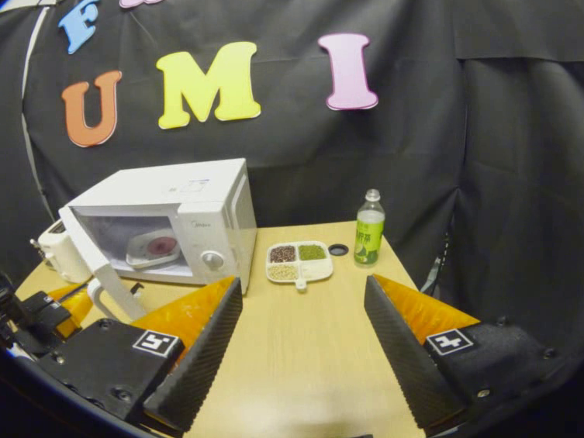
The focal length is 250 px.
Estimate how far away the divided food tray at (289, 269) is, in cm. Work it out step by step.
Real size ≈ 16.1 cm
Edges: (266, 267), (332, 262)
Apparent size = sqrt((332 - 266)^2 + (267 - 262)^2) = 66 px
Distance = focal length * real size / apparent size = 250 * 16.1 / 66 = 61.0 cm
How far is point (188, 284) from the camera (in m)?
0.520
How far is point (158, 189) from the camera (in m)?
0.483
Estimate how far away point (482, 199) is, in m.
0.736
